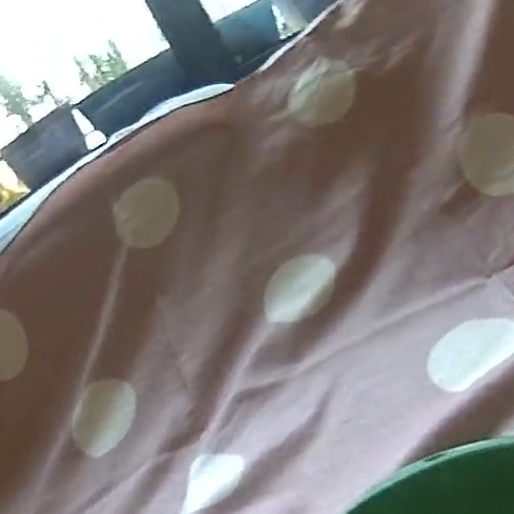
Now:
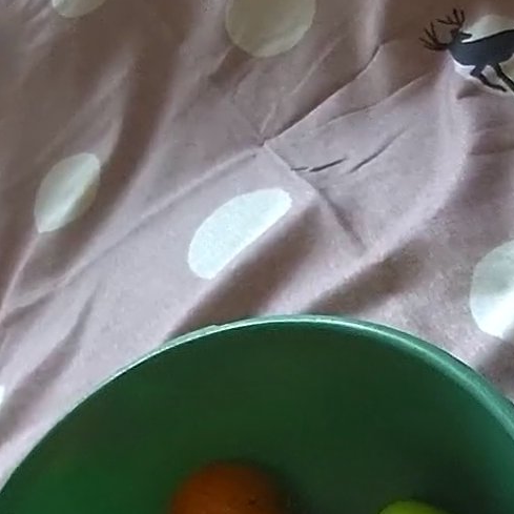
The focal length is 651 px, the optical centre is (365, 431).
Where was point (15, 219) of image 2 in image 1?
[246, 303]
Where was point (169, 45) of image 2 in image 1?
[402, 169]
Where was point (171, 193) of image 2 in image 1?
[405, 307]
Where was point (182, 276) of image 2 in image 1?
[424, 386]
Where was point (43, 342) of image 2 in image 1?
[280, 422]
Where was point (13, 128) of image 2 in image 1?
[246, 219]
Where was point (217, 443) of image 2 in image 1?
out of view
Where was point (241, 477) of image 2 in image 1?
out of view
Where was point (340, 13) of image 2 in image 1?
out of view
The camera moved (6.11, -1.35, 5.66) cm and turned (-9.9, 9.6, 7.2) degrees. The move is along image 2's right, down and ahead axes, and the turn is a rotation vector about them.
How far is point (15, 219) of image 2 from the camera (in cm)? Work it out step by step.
Match in image 1: (246, 303)
Lens distortion: too large to triangulate
Depth by eye: about 41.7 cm
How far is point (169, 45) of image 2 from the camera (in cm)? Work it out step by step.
Match in image 1: (402, 169)
Lens distortion: too large to triangulate
Depth by eye: about 40.3 cm
